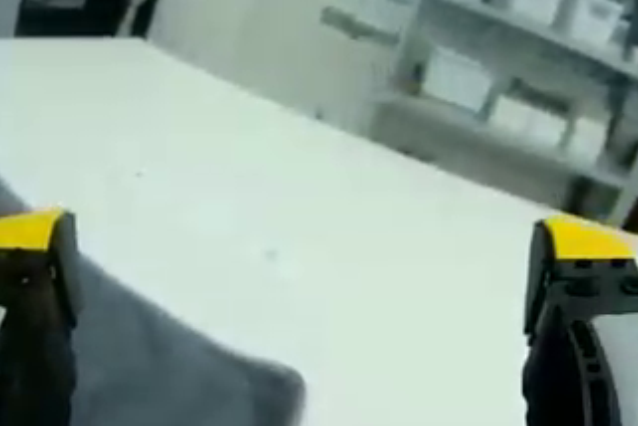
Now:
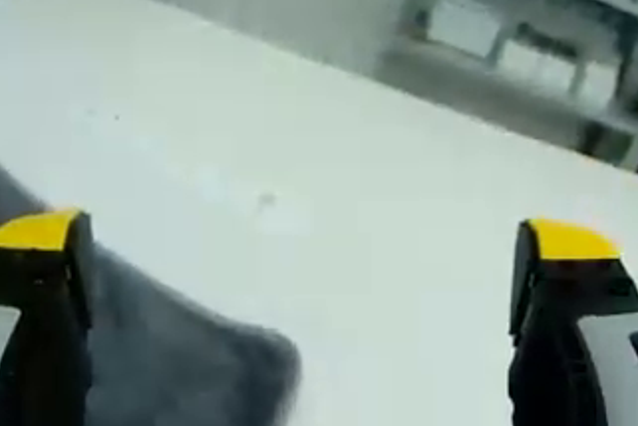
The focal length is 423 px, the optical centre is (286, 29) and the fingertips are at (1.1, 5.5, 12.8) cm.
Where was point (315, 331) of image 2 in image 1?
[320, 369]
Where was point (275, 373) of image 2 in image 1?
[280, 400]
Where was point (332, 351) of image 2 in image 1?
[339, 385]
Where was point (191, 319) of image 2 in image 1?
[203, 349]
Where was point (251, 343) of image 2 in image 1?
[258, 373]
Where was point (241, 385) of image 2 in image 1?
[247, 409]
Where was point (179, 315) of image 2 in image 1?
[194, 346]
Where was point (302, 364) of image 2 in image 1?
[307, 392]
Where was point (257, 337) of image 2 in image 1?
[264, 368]
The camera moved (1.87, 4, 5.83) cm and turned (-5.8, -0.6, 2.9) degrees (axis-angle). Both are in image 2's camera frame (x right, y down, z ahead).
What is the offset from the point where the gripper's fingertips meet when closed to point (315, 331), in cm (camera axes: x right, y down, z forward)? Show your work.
Same point in image 1: (320, 369)
Lens distortion: too large to triangulate
Estimated depth ≈ 24.4 cm
Right of the camera ≈ 2.0 cm
Down from the camera ≈ 21.4 cm
From the fingertips = (right, down, depth) − fingertips = (2.0, 21.4, 24.4) − (1.1, 5.5, 12.8) = (0.9, 15.9, 11.6) cm
Is that point where the fingertips would close? no
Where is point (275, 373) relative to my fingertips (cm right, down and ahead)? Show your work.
Same point in image 1: (280, 400)
Lens distortion: too large to triangulate
Estimated depth ≈ 18.9 cm
Right of the camera ≈ -0.7 cm
Down from the camera ≈ 20.4 cm
From the fingertips = (right, down, depth) − fingertips = (-0.7, 20.4, 18.9) − (1.1, 5.5, 12.8) = (-1.8, 14.9, 6.1) cm
Is that point where the fingertips would close? no
